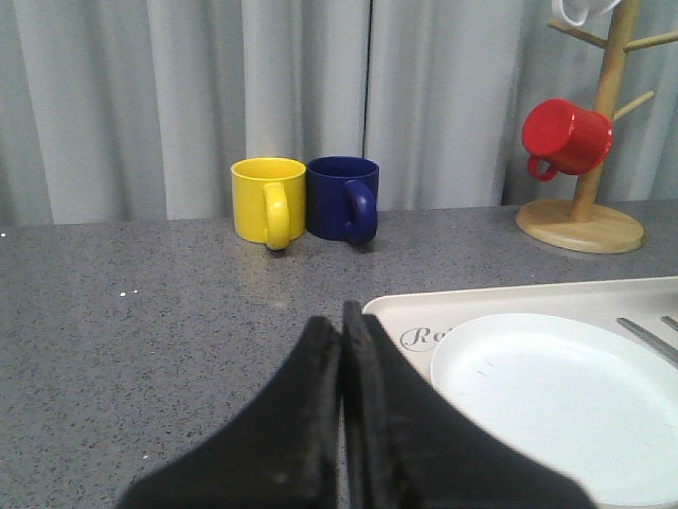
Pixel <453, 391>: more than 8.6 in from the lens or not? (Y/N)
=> Y.
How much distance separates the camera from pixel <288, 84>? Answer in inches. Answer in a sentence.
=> I'd estimate 26 in.
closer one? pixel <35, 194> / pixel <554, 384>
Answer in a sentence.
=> It's pixel <554, 384>.
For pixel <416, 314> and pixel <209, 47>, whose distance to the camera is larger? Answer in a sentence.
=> Pixel <209, 47> is the farther one.
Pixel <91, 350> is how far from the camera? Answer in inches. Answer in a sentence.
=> It's 17 in away.
